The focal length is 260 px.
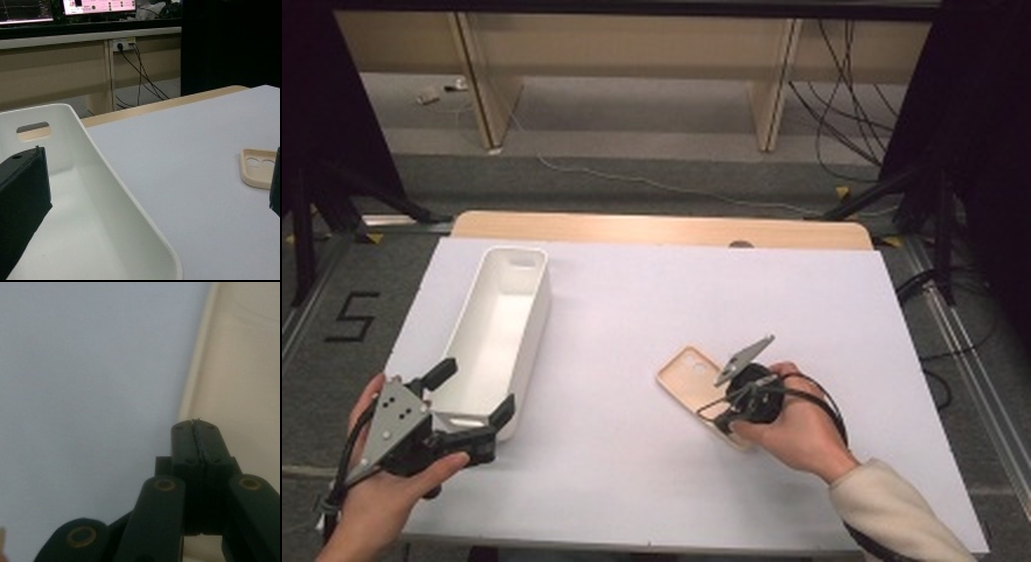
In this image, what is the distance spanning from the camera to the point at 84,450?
130 millimetres

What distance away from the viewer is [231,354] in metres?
0.123

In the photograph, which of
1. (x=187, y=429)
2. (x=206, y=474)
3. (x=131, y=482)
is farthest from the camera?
(x=131, y=482)

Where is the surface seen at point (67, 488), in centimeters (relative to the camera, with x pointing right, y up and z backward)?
(-3.4, -3.2, -12.9)

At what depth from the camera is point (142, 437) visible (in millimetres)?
126

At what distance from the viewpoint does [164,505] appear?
6.0 centimetres

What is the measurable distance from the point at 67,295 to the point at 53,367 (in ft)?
0.135

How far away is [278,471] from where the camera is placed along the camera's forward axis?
0.092 meters

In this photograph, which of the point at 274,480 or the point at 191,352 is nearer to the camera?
the point at 274,480

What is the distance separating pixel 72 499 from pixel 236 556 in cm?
8.6

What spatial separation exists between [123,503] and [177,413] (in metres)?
0.049

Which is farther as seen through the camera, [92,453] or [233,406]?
[92,453]

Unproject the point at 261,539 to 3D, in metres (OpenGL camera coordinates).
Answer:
(0.024, -0.023, -0.049)

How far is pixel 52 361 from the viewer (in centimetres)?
14.2

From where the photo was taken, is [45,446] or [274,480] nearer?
[274,480]

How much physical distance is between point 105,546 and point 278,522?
0.118 ft

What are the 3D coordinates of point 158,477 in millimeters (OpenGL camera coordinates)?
(5, -15, -73)

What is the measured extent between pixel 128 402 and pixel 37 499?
64mm

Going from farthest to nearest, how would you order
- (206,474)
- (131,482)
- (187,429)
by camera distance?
(131,482) → (187,429) → (206,474)

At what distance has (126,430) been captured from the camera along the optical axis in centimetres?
12.8

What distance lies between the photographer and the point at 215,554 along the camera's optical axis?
9.0 cm

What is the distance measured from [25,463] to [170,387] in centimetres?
8.1

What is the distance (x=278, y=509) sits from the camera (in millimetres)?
56
